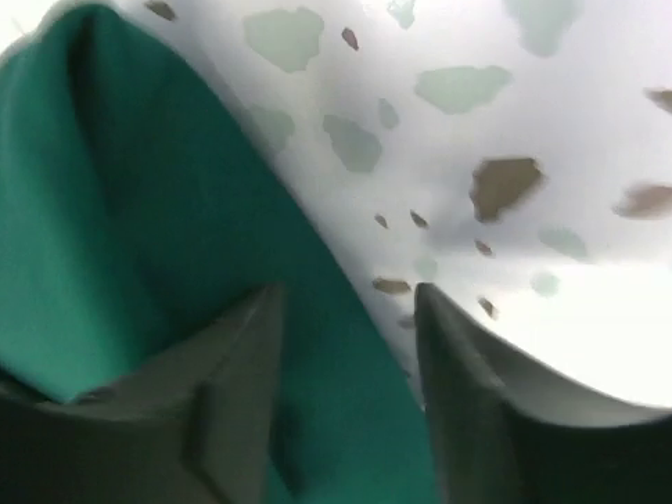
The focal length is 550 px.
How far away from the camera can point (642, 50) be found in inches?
3.90

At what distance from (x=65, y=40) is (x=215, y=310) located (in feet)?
0.219

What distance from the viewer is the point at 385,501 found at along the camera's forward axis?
171 mm

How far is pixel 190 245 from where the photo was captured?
12.8 cm

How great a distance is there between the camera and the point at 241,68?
14.1 centimetres

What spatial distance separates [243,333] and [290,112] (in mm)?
66

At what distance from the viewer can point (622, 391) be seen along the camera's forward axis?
17.7cm

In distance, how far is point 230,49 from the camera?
0.138m

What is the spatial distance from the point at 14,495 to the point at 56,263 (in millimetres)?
77

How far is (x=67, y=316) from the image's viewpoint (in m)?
0.115

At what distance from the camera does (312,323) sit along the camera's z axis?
158 millimetres

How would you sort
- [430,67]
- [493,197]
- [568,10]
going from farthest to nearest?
[493,197] > [430,67] > [568,10]

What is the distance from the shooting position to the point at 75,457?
0.048 meters

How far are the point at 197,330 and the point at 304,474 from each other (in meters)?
0.057

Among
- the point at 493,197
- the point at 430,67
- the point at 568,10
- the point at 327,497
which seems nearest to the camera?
the point at 568,10

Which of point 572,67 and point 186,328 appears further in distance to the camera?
point 186,328

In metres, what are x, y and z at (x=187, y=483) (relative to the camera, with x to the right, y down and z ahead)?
(-0.019, 0.030, 0.073)

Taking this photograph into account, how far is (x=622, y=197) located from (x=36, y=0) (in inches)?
6.47

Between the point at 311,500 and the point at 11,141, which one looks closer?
the point at 11,141

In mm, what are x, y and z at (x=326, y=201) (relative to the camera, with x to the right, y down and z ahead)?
(-3, -16, 167)

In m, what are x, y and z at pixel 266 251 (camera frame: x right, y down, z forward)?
(-0.018, 0.000, 0.146)

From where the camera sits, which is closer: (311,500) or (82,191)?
(82,191)

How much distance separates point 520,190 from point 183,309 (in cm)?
8.6
